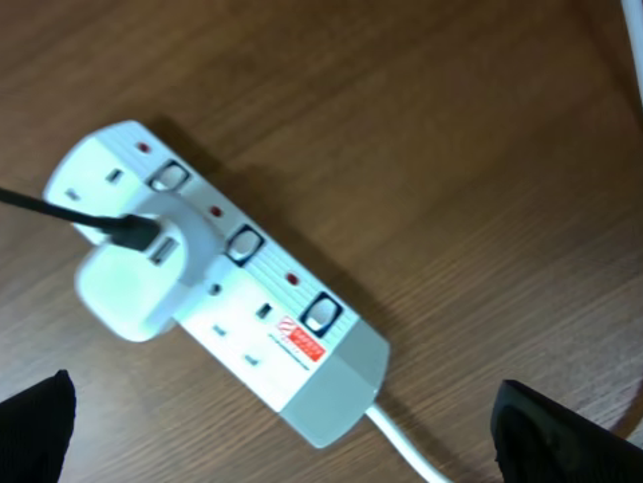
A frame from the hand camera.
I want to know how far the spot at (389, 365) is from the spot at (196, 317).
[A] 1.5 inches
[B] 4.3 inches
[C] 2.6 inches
B
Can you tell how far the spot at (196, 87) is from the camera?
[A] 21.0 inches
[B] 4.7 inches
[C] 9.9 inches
C
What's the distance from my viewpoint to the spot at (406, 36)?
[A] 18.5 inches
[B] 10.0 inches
B
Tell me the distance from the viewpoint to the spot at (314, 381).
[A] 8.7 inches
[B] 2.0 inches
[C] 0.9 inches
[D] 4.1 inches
A
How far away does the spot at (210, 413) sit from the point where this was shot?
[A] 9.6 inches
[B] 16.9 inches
A
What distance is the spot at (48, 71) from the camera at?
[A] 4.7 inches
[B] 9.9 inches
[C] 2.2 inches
B
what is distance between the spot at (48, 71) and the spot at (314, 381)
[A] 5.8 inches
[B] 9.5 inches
B
